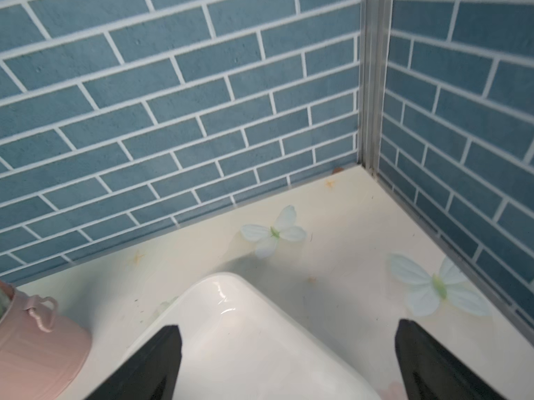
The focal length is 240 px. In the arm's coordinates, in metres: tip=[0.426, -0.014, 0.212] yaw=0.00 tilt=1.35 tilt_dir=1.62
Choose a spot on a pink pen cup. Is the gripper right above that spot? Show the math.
Pink pen cup: at (26, 361)
Spot straight below the gripper: below the picture
Error right in the picture ≈ -0.312 m
Error up in the picture ≈ 0.048 m
Picture right, in the arm's axes = (cos(yaw), sin(yaw)) = (cos(0.00), sin(0.00)) = (1.000, 0.000)
Picture up, in the arm's axes = (-sin(yaw), cos(yaw)) = (0.000, 1.000)
Move = error right × picture right + error up × picture up = -0.312 × (1.000, 0.000) + 0.048 × (0.000, 1.000) = (-0.312, 0.048) m
New position = tip + move = (0.426, -0.014) + (-0.312, 0.048) = (0.114, 0.034) m
Distance to move = √((-0.312)² + 0.048²) = 0.316 m
Lined up (within 0.02 m)? 0.316 ≥ 0.02, so no
